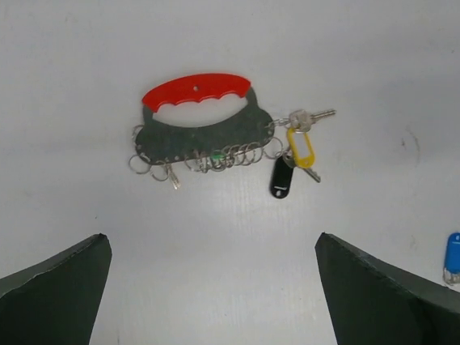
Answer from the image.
Nudging the black key at (281, 177) sideways with fingers on its right side in the camera's view: away from the gripper or toward the gripper?
toward the gripper
Looking through the wrist camera, on which side of the gripper would you not find the yellow key at (301, 147): left or right?
left
If the image is read out row by row starting from the top, is the plain silver key at (308, 120) reached before the black key at (281, 177)?
yes
